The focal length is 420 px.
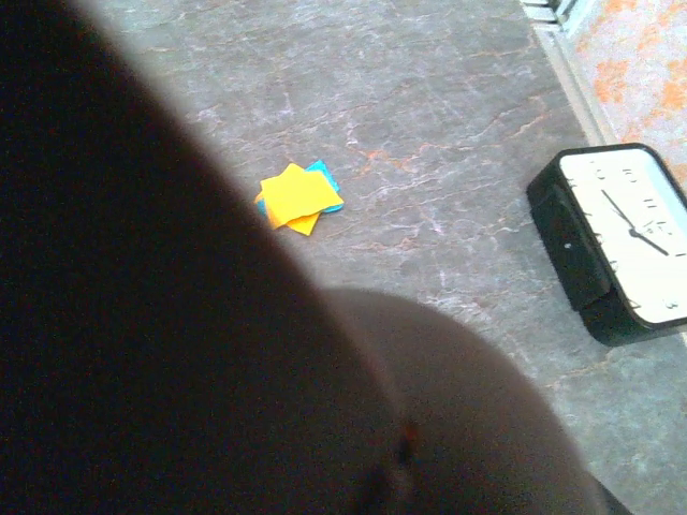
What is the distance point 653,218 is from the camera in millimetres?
315

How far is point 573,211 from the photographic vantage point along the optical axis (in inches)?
11.78

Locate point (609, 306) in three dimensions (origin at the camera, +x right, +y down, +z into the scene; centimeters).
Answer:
(17.6, 3.5, 28.1)

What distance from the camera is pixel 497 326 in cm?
29.5

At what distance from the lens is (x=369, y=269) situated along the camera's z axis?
0.990ft

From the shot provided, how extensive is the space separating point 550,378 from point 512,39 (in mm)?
348

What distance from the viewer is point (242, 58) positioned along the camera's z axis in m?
0.377

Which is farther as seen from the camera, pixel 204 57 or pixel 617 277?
pixel 204 57

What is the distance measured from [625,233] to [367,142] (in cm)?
20.8

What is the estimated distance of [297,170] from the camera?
328 mm

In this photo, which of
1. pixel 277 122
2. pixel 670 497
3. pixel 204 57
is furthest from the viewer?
pixel 204 57

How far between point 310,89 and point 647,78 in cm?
34.0

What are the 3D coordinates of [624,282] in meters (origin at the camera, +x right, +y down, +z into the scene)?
(0.189, 0.020, 0.284)

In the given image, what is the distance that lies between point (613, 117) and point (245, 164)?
403 mm

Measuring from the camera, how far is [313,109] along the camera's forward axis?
14.18 inches

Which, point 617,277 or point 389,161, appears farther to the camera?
point 389,161

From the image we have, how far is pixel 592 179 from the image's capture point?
0.321m
